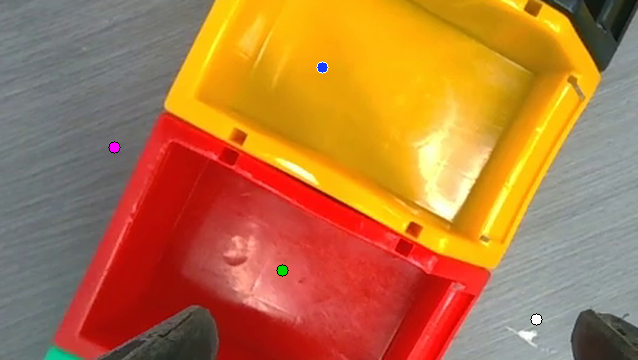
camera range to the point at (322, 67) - 0.352 metres.
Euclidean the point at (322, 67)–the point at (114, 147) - 0.126 metres.
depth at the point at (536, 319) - 0.355 metres.
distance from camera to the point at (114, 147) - 0.369 metres.
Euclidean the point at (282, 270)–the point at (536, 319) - 0.158 metres.
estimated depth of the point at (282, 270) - 0.360 metres.
